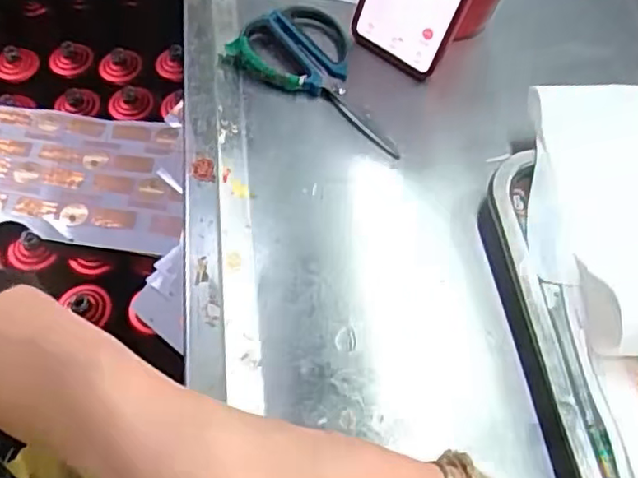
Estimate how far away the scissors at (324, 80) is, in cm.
48.6
